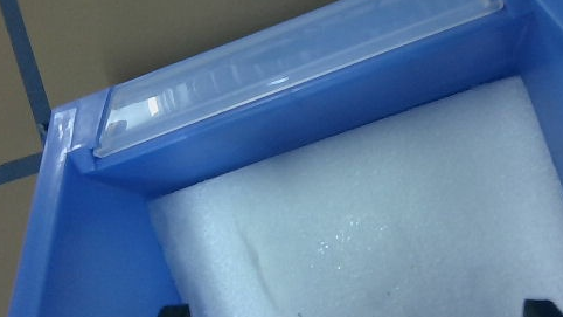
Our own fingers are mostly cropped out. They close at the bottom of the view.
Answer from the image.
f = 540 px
**Which side would I find the blue plastic bin @ (95,283) on relative to my fingers, left or right?**
Left

**how much further forward from fingertips to the blue plastic bin @ (95,283)**
Approx. 0.036 m

**L/R offset to the foam @ (362,264) from the tips?**
Right by 0.010 m

**how far do I still have to push forward to be even with the foam @ (362,264)**
Approx. 0.075 m

